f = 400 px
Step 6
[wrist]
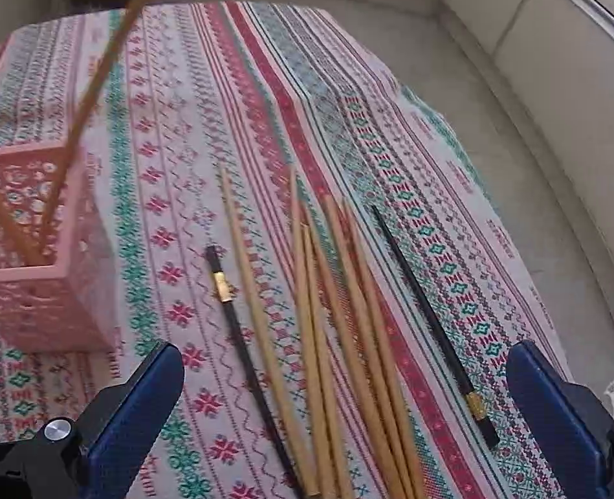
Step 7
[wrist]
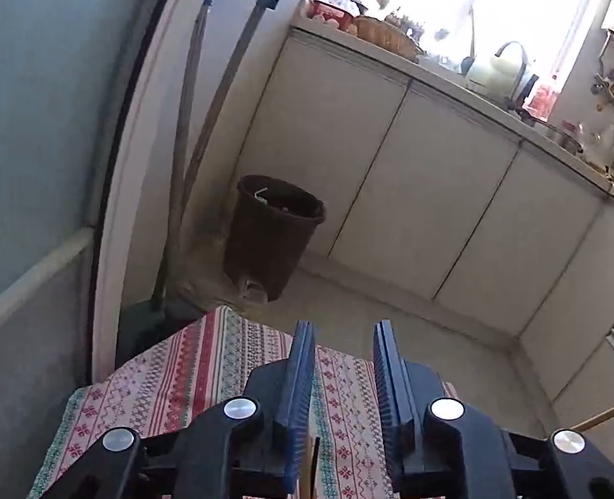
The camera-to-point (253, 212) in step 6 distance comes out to 28.7 cm.
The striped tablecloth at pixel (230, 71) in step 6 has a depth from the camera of 35.8 cm.
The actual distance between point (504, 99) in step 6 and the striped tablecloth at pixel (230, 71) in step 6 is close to 83.7 cm.
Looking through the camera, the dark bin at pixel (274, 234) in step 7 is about 103.4 cm away.
